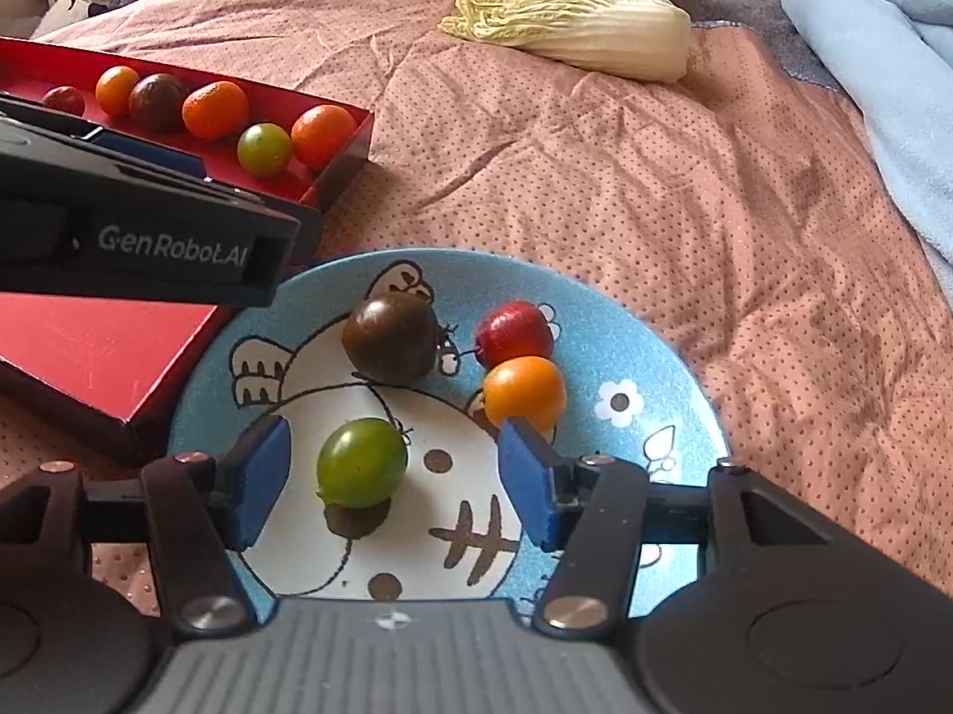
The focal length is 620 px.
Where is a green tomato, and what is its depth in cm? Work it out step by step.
Location: (362, 459)
Opposite edges: (317, 463), (407, 463)
Span in the image = 407 − 317 = 90 px
Physical span ≈ 3.1 cm
Depth = focal length × physical span ÷ span in the image = 620 × 3.1 ÷ 90 = 21.4 cm
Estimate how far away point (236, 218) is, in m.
0.111
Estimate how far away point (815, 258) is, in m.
0.316
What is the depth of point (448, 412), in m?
0.244
